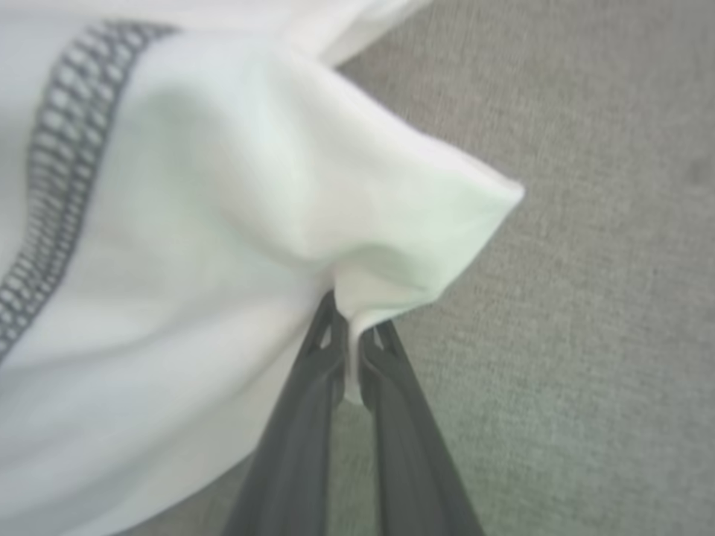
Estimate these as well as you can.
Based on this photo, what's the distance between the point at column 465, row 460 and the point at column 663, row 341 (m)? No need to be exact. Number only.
0.07
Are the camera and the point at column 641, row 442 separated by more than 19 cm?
no
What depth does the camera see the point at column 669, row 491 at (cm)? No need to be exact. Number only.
10
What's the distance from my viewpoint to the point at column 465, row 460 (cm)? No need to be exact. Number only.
10
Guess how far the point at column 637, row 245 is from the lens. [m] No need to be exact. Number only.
0.11
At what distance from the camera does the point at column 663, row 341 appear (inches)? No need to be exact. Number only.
4
